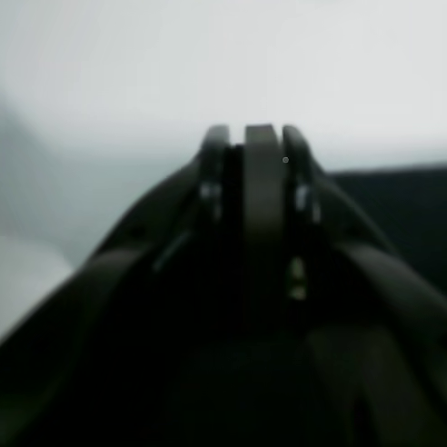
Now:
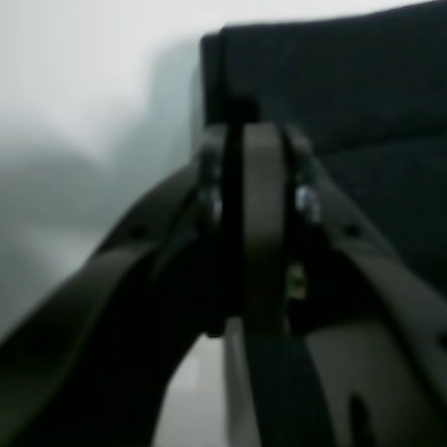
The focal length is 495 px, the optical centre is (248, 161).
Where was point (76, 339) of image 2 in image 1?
on the gripper
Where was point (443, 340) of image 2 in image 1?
on the gripper
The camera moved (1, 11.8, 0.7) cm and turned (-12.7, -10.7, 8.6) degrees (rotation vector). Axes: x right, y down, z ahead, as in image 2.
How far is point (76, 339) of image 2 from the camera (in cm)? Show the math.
Match in image 1: it moves with the camera, so can't triangulate
Estimated depth ≈ 6.2 cm
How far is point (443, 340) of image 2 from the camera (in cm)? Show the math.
Match in image 1: it moves with the camera, so can't triangulate
Estimated depth ≈ 6.3 cm
